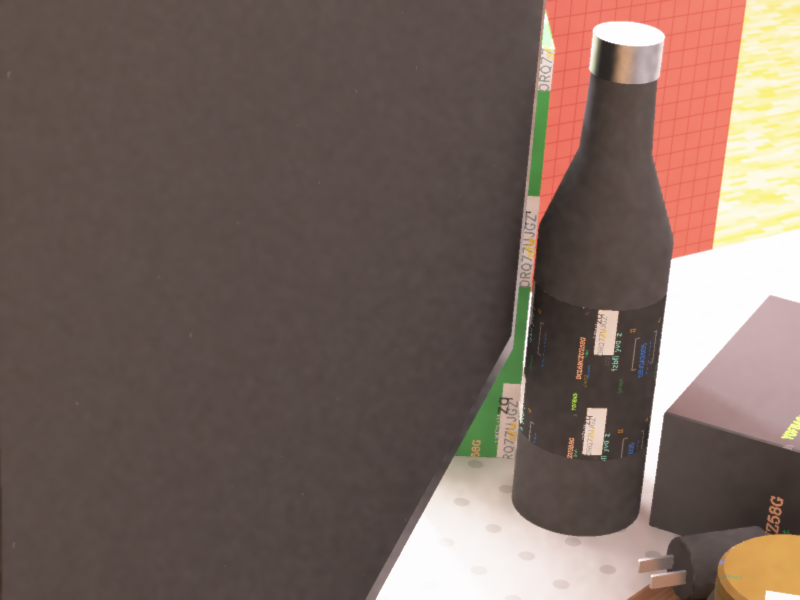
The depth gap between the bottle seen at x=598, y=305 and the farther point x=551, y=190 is 615 millimetres.
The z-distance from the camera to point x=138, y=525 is 568 millimetres.
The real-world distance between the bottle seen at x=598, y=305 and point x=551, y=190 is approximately 621 millimetres.
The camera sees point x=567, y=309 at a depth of 1000 millimetres.
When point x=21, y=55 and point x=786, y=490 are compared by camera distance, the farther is point x=786, y=490.
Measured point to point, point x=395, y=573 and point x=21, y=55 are 591 millimetres apart.
